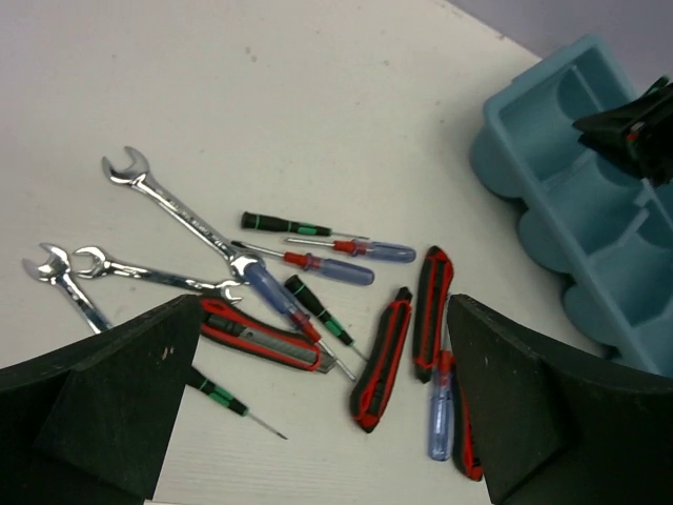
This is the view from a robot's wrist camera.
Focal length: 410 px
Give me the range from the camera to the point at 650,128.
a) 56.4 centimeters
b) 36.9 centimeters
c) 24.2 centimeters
b
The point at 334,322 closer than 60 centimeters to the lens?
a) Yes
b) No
a
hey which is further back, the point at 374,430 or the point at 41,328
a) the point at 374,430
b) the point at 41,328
a
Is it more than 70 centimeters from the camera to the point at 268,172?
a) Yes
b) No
b
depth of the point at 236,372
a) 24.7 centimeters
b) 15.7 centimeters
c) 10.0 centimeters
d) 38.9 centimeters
d
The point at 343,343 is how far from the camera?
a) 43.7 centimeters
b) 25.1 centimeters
a
